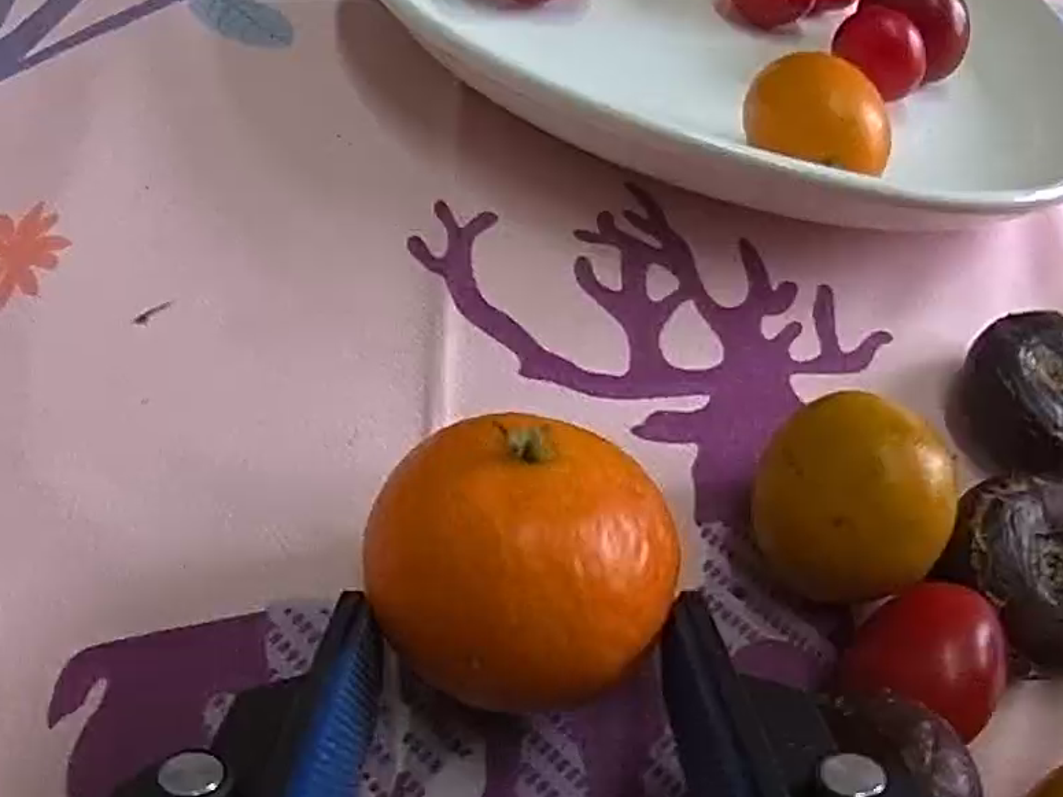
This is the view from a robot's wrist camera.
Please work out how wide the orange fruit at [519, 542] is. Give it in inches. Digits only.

1.6

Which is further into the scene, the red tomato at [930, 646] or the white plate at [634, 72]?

white plate

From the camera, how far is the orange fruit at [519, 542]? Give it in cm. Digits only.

10.2

